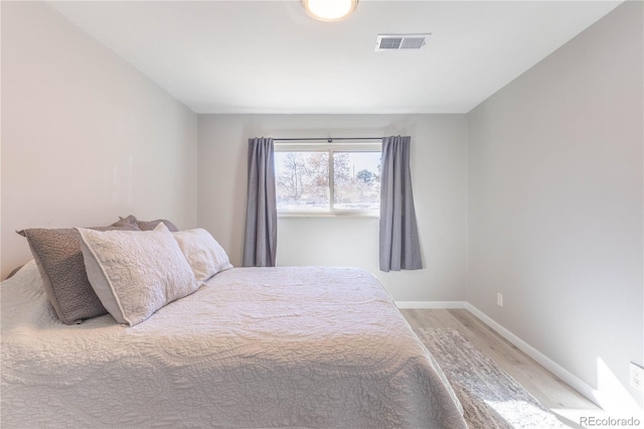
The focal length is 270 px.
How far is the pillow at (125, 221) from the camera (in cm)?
165.3
